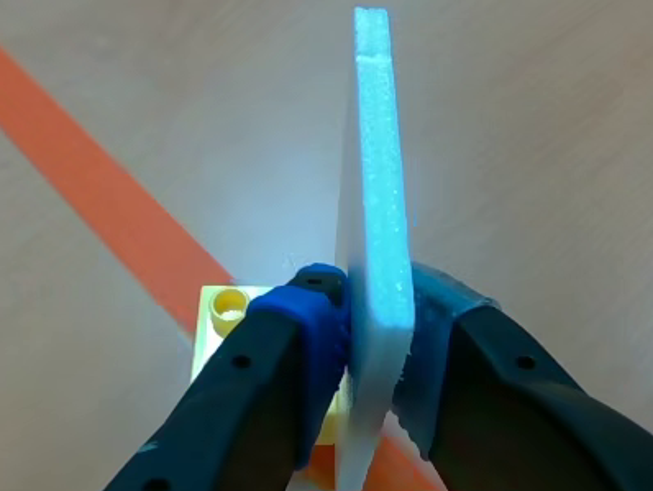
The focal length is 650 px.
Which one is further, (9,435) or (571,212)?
(571,212)

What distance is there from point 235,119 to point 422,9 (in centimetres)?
8.3

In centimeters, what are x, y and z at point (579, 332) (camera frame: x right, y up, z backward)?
(6.6, -2.3, -17.0)

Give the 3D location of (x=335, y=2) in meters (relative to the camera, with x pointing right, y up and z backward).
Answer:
(0.003, 0.090, -0.242)

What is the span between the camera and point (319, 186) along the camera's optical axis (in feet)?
0.647

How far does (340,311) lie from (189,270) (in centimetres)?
8.4

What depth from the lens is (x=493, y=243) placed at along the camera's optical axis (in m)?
0.185

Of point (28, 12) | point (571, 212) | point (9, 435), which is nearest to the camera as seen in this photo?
point (9, 435)

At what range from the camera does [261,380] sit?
84 millimetres

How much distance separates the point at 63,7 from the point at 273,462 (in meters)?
0.217

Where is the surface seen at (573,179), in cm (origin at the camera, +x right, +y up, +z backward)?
(7.4, 2.0, -19.6)

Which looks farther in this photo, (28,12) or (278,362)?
(28,12)

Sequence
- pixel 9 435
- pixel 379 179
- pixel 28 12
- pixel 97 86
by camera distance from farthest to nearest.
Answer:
pixel 28 12
pixel 97 86
pixel 9 435
pixel 379 179

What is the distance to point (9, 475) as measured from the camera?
6.04 inches

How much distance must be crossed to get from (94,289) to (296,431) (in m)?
0.099

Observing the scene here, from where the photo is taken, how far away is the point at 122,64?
0.748ft

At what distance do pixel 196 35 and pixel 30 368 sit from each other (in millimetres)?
131

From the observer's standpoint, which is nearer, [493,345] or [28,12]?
[493,345]

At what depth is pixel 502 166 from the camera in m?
0.199

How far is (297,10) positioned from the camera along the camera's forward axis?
240 millimetres

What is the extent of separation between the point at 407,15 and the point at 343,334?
0.163 metres

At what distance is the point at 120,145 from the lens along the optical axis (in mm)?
208

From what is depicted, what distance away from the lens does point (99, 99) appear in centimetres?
21.9
